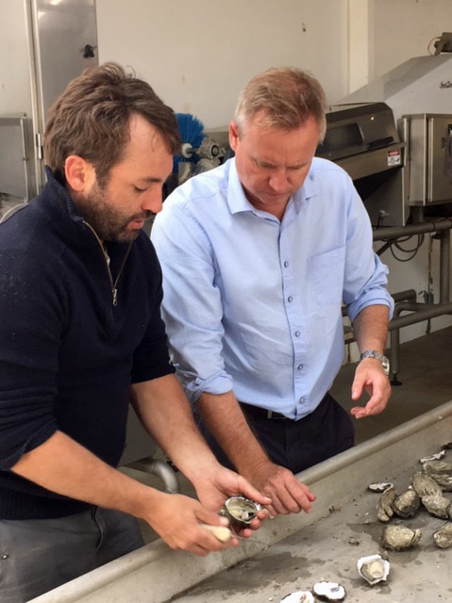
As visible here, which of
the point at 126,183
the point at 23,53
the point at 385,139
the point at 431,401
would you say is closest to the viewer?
the point at 126,183

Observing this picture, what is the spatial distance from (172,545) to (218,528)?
0.23ft

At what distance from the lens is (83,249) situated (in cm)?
105

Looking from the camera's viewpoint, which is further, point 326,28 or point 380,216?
point 326,28

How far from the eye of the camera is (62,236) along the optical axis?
102 centimetres

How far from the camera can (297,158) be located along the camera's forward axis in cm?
133

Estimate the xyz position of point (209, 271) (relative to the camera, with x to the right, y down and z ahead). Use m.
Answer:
(-0.03, -0.06, 1.40)

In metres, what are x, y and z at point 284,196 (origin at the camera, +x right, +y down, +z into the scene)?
(0.11, -0.20, 1.41)

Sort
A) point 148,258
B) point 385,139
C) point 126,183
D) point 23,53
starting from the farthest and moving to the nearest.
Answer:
point 385,139
point 23,53
point 148,258
point 126,183

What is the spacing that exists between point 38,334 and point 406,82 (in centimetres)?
294

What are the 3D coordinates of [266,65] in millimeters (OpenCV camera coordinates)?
(202, -1175, 3715)

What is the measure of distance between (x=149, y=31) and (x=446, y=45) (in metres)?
1.58

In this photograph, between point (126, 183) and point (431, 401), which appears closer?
point (126, 183)

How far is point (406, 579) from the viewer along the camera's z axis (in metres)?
1.09

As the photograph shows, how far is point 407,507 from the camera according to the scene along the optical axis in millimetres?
1275

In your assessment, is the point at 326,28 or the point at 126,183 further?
the point at 326,28

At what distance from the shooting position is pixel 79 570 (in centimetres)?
120

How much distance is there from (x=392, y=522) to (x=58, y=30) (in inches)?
67.6

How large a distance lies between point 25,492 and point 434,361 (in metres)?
3.74

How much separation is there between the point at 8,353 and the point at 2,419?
88 millimetres

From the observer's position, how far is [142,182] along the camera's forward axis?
1024 millimetres

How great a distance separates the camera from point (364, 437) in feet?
10.8

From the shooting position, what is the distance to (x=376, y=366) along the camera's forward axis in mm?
1474
